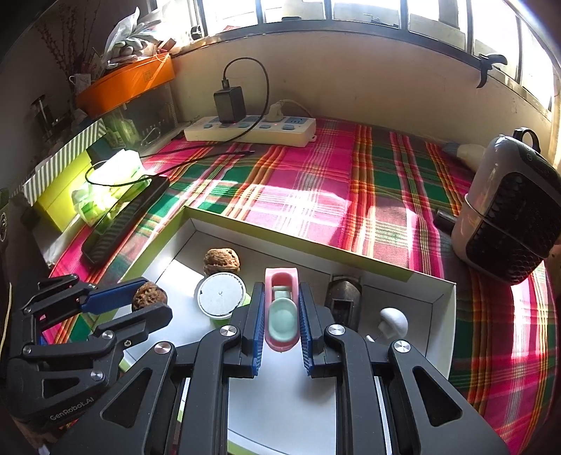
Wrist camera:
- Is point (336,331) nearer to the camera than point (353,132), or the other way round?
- point (336,331)
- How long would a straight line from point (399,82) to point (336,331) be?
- 16.8 inches
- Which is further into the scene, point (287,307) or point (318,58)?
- point (318,58)
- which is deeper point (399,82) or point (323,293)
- point (399,82)
